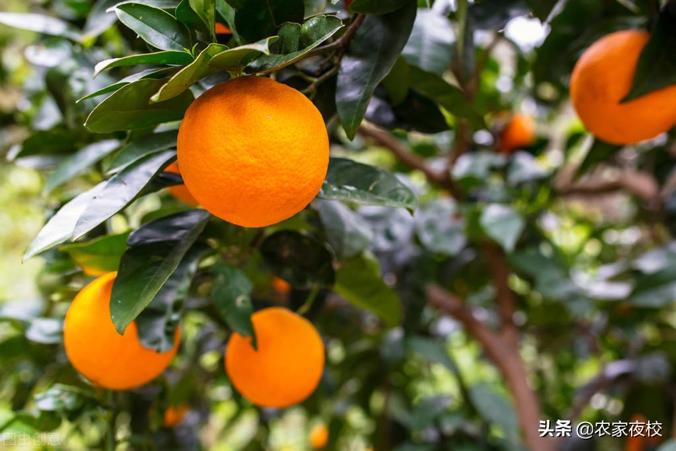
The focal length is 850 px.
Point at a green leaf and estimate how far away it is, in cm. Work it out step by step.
Position in the image: (152, 262)
Edge pixels: (112, 318), (189, 209)
Size in the image = √((189 - 112)² + (318 - 209)²) = 133 px
Physical size ≈ 7.5 cm
Distance from the camera = focal length × physical size / size in the image = 850 × 7.5 / 133 = 47.9 cm
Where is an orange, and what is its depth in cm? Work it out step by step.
Position in the image: (254, 151)
Edge pixels: (183, 122), (322, 180)
Size in the image = √((322 - 183)² + (180 - 122)²) = 151 px
Physical size ≈ 7.6 cm
Distance from the camera = focal length × physical size / size in the image = 850 × 7.6 / 151 = 42.8 cm
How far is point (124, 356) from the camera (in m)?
0.535
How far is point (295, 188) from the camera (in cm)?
43.2
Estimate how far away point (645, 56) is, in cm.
56.2
